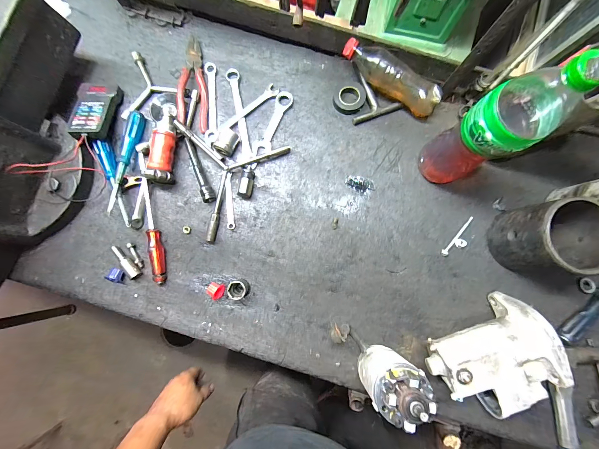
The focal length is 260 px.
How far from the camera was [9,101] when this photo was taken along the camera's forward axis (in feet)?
1.27

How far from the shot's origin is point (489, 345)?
0.38 metres

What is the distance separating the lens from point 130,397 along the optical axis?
3.999 feet

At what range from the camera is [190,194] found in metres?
0.49

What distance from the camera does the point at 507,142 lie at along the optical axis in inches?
11.96

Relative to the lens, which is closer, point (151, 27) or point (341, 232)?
point (341, 232)

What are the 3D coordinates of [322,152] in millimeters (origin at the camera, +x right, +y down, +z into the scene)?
(43, -136, 500)

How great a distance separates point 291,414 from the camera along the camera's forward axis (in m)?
0.51

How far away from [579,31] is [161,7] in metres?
0.72

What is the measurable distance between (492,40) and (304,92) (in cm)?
29.6

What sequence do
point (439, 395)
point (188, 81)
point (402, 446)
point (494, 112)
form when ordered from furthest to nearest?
1. point (402, 446)
2. point (188, 81)
3. point (439, 395)
4. point (494, 112)

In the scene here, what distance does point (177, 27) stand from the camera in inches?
20.80

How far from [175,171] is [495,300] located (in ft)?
1.99

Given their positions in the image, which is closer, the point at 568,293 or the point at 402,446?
the point at 568,293

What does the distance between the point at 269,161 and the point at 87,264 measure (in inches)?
14.68

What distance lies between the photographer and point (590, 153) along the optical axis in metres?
0.51

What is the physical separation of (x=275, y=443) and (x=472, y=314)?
15.49 inches

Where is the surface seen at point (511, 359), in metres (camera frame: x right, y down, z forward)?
(0.303, 0.193, 0.377)

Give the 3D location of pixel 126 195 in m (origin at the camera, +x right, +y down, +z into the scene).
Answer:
(-0.317, -0.054, 0.485)

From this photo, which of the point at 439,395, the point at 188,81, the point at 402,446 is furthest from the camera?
the point at 402,446

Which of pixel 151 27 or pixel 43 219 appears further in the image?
pixel 151 27

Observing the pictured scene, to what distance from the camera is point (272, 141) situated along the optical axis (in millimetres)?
499

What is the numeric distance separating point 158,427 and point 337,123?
2.017ft
